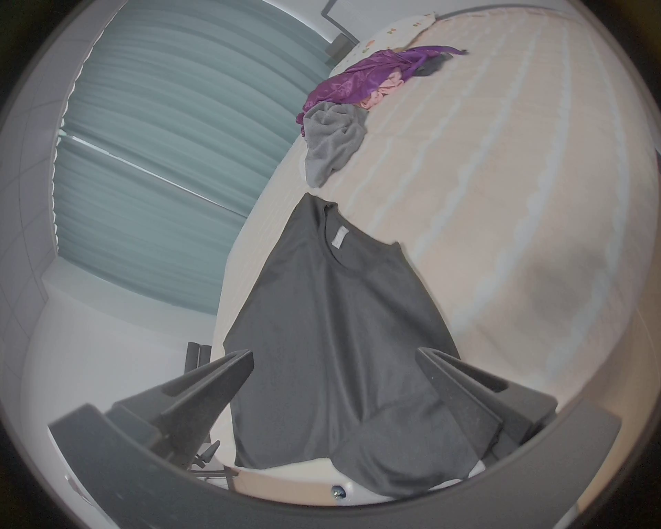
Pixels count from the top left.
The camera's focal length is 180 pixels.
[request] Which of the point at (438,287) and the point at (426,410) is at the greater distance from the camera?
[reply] The point at (438,287).
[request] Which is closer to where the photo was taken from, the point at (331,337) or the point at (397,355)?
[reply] The point at (397,355).
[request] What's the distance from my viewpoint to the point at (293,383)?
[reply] 235 mm.
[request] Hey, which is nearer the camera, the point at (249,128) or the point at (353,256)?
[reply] The point at (353,256).
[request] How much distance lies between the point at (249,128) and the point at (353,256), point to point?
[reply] 1540 mm.
